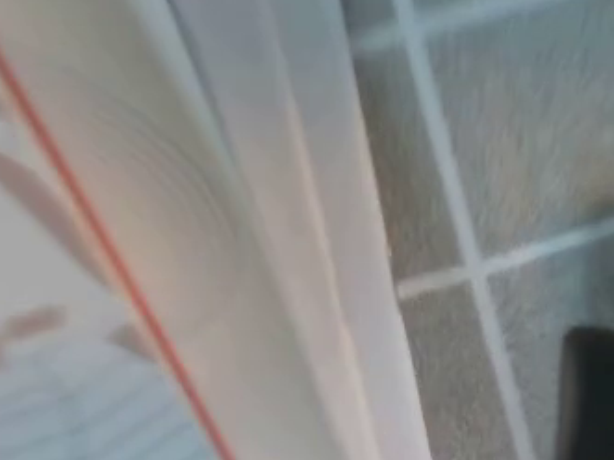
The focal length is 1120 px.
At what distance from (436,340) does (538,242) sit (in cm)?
2.4

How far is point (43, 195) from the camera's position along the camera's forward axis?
154 mm

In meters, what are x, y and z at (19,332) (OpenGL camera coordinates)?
(-0.038, -0.014, -0.154)

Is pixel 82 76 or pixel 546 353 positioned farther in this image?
pixel 546 353

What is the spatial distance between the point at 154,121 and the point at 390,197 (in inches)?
1.81

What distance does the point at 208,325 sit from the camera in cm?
16.2

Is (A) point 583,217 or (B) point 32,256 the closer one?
(B) point 32,256

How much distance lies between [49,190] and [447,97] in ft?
0.22

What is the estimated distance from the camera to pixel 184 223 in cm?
16.1

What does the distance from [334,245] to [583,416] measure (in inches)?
3.78

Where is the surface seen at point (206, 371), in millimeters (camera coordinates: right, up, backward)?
(-14, -20, -161)

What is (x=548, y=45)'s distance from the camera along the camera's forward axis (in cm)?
18.0

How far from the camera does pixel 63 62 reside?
152 mm

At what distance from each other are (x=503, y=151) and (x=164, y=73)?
0.06m

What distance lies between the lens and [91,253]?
15.5cm

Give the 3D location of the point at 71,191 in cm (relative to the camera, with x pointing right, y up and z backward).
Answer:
(-3.1, 0.5, -15.4)

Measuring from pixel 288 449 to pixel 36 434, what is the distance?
0.115 ft

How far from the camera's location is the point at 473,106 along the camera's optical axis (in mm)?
182

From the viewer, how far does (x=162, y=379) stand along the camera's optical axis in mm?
159

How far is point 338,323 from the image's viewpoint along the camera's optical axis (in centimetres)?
18.1

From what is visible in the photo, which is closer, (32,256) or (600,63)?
(32,256)
